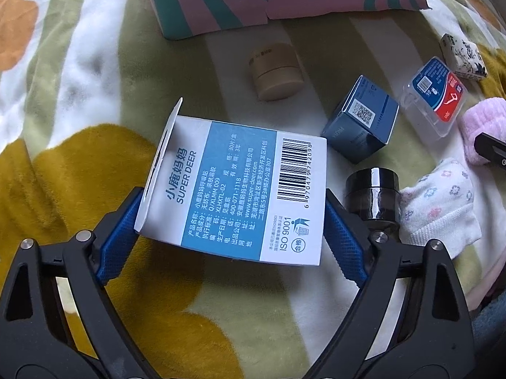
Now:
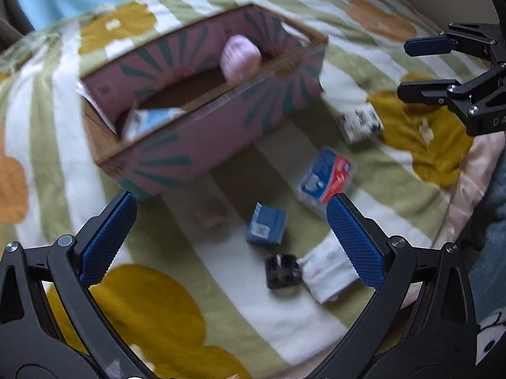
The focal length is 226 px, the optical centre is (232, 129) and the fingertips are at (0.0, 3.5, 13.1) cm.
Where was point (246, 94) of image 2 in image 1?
out of view
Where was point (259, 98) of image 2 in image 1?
out of view
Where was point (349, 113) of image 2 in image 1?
[458, 39]
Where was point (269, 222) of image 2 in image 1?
[376, 108]
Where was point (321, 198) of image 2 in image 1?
[434, 107]
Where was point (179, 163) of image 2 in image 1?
out of view
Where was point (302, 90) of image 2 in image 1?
out of view
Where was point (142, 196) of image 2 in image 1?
[174, 24]
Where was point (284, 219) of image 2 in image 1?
[395, 114]
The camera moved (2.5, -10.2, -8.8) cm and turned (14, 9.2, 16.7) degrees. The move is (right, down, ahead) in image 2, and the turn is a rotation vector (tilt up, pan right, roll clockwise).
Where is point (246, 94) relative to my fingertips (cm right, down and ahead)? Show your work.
Match in image 1: out of view, so can't triangulate
Estimated depth ≈ 23.4 cm
Right of the camera = (x − centre x) × depth ÷ focal length = (246 − 232) × 23.4 ÷ 226 = 1.4 cm
Down from the camera = (y − centre y) × depth ÷ focal length = (94 − 129) × 23.4 ÷ 226 = -3.6 cm
From the fingertips = (right, down, depth) − fingertips = (1.4, -3.6, 23.4) − (0.0, 3.5, 13.1) = (1.4, -7.1, 10.3) cm
Between the fingers? no
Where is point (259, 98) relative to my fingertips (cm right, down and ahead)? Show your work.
Match in image 1: out of view, so can't triangulate
Estimated depth ≈ 25.4 cm
Right of the camera = (x − centre x) × depth ÷ focal length = (259 − 232) × 25.4 ÷ 226 = 3.0 cm
Down from the camera = (y − centre y) × depth ÷ focal length = (98 − 129) × 25.4 ÷ 226 = -3.5 cm
From the fingertips = (right, down, depth) − fingertips = (3.0, -3.5, 25.4) − (0.0, 3.5, 13.1) = (3.0, -7.0, 12.3) cm
Between the fingers? no
